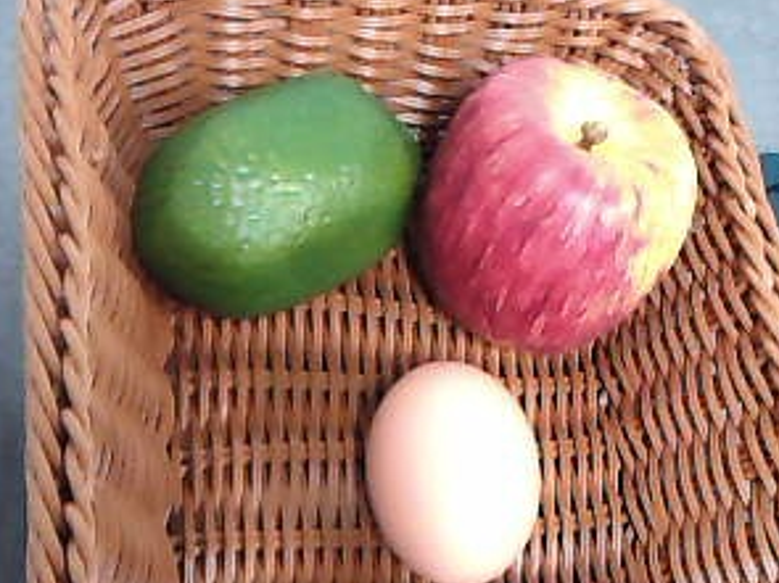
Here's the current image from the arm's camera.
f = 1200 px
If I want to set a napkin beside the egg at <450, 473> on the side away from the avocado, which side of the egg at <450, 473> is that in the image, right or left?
Right
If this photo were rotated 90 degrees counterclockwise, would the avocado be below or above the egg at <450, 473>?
Below
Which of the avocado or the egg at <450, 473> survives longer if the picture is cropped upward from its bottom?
The avocado
